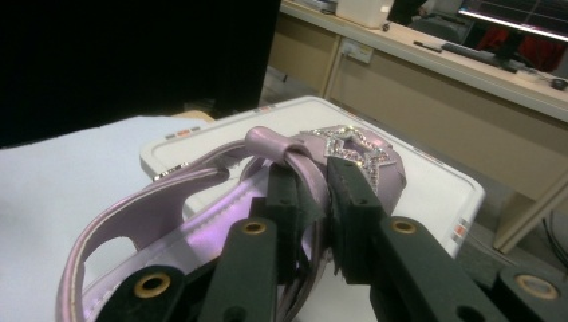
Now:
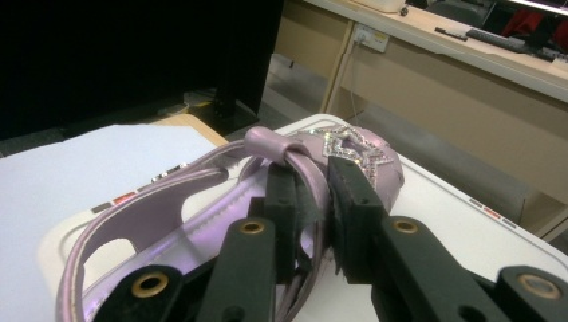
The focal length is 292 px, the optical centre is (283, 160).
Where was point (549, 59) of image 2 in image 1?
[514, 71]
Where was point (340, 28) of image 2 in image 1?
[329, 42]
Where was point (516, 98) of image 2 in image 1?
[486, 104]
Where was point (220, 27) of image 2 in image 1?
[219, 41]
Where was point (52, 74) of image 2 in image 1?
[68, 81]
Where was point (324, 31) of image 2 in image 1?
[315, 45]
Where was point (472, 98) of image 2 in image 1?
[448, 104]
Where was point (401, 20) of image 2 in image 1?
[383, 35]
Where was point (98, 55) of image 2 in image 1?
[109, 64]
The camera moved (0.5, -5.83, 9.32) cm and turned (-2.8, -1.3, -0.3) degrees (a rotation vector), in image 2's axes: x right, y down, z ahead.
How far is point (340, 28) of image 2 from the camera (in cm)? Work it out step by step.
Same point in image 1: (329, 42)
Lens distortion: small
Without the rotation = (329, 42) rotated by (2.8, 1.3, 0.3) degrees = (338, 25)
Parallax in y = 25 - 28 = -3 px, too small to triangulate
Depth by eye ≈ 142.7 cm
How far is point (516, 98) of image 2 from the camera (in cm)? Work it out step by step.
Same point in image 1: (486, 104)
Lens distortion: small
Without the rotation = (486, 104) rotated by (2.8, 1.3, 0.3) degrees = (499, 89)
Parallax in x = 499 - 516 = -17 px
Pixels from centre = 499 - 283 = 216 px
Depth = (focal length · move right - pixels from centre · move ahead) / parallax = (292 · 0.5 - 216 · 9.32) / (-17) = (146 - 2013.12) / (-17) = -1867.12 / (-17) = 109.8 cm
